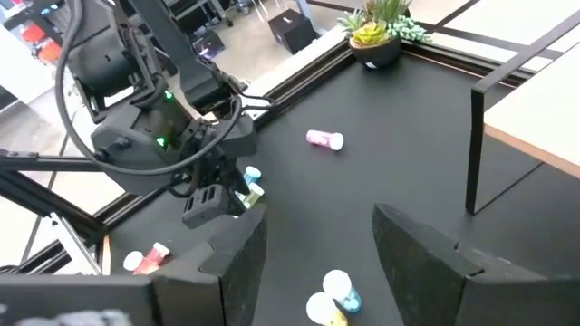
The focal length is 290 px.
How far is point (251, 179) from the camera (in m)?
0.504
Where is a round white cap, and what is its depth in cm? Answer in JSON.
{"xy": [133, 258], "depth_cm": 43.3}
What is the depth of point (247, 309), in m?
0.078
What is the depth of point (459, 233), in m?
0.327
